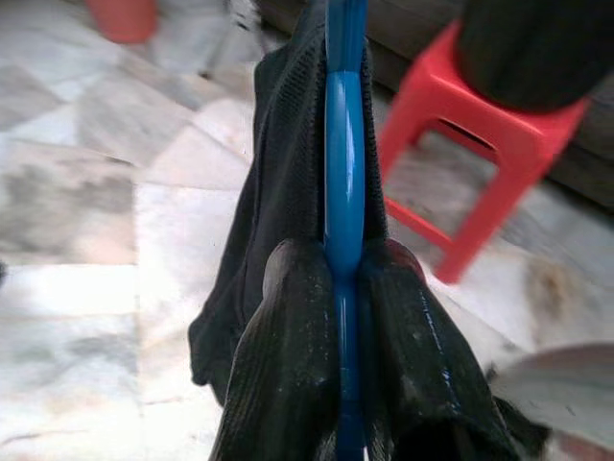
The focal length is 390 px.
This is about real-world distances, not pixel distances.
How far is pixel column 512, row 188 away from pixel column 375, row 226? The distance is about 679 millimeters.
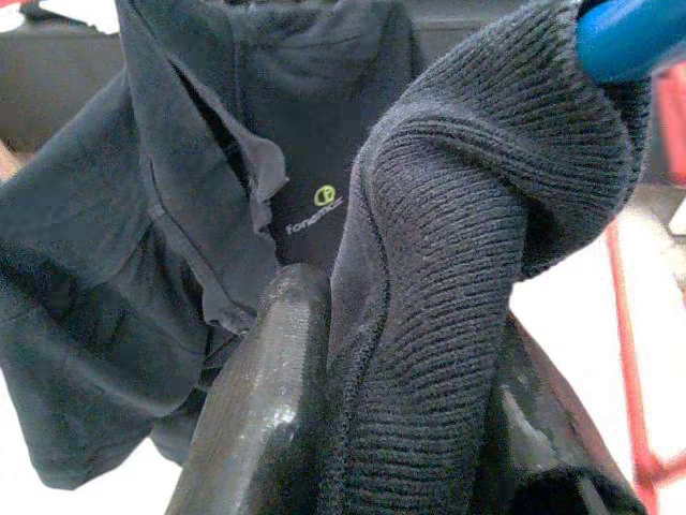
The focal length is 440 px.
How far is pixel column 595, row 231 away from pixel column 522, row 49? The distance is about 29 millimeters.
